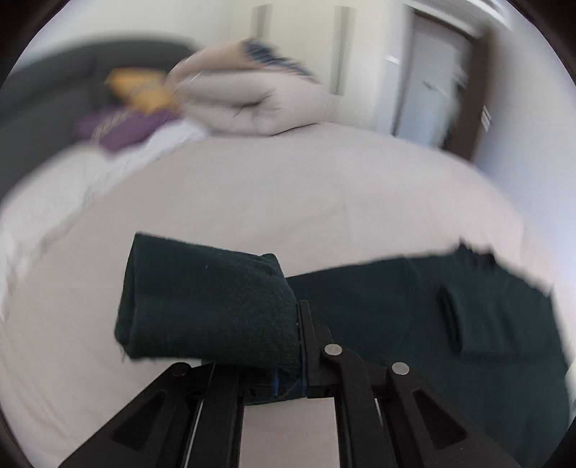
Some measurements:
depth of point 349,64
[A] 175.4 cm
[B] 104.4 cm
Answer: A
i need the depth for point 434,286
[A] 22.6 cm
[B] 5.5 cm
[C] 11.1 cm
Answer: A
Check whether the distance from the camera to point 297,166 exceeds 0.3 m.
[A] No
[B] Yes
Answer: B
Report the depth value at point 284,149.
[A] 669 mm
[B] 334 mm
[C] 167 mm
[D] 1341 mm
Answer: A
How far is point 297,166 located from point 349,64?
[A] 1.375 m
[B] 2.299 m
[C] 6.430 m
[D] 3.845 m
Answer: B
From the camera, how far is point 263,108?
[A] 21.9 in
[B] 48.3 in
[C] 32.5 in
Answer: C
